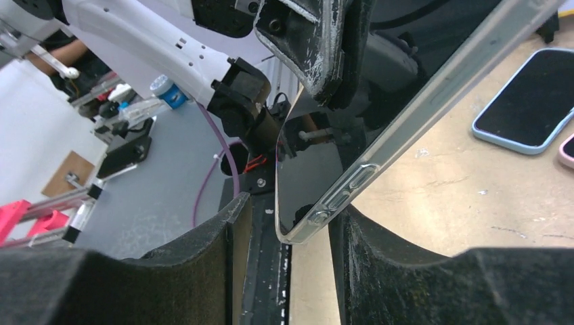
From the look of it, the spot at (422, 32) is 77 millimetres from the camera.
The distance from the camera to the spot at (422, 224) is 318 millimetres.
The distance from the camera to the spot at (433, 240) is 304 millimetres.
The camera is separated from the spot at (293, 91) by 578 millimetres.
